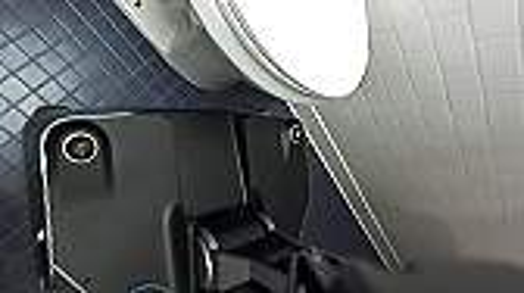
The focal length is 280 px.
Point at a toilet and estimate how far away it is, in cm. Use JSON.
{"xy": [285, 45], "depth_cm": 53.3}
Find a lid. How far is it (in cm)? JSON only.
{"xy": [307, 32], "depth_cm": 57.0}
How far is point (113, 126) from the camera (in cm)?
50.6
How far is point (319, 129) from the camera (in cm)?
122.6
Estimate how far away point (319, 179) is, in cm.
138.3
